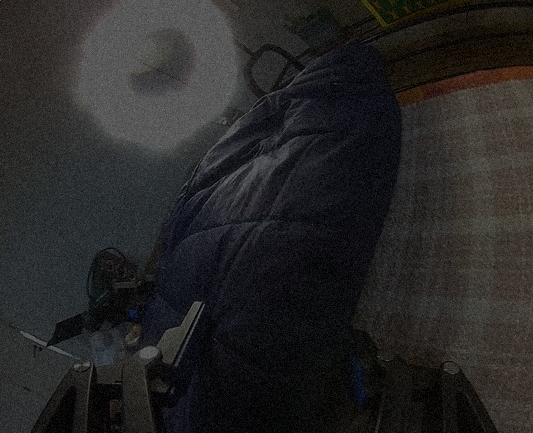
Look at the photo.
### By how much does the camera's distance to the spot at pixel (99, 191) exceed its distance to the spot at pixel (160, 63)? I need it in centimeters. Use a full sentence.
The range offset of the spot at pixel (99, 191) beyond the spot at pixel (160, 63) is 143.3 cm.

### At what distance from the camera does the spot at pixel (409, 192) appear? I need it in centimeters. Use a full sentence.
The spot at pixel (409, 192) is at a depth of 12.3 cm.

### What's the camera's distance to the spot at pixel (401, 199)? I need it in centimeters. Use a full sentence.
The depth of the spot at pixel (401, 199) is 12.5 cm.

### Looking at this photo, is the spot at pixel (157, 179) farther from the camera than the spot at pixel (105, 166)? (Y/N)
Y

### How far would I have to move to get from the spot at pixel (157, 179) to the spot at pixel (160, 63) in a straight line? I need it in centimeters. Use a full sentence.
distance from the spot at pixel (157, 179) to the spot at pixel (160, 63) is roughly 224.5 cm

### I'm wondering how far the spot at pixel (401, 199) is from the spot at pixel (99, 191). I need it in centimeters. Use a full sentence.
The estimated distance from the spot at pixel (401, 199) to the spot at pixel (99, 191) is 230.2 cm.

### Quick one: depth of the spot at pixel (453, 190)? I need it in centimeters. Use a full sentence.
The distance from the camera to the spot at pixel (453, 190) is 10.0 cm.

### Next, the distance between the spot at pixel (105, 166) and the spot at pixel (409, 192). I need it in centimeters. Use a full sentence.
Measured in 3D, the distance from the spot at pixel (105, 166) to the spot at pixel (409, 192) is 235.0 cm.

